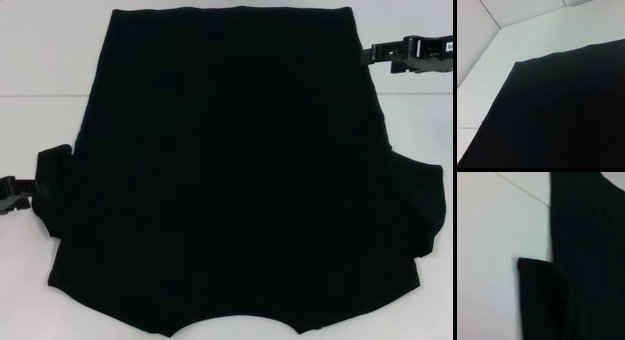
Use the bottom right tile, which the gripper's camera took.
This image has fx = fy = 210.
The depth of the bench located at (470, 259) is 0.233 metres.
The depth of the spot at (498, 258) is 0.258 metres.
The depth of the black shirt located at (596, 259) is 0.387 metres.
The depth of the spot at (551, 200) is 0.400 metres.
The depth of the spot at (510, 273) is 0.257 metres.
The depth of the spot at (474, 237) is 0.255 metres.
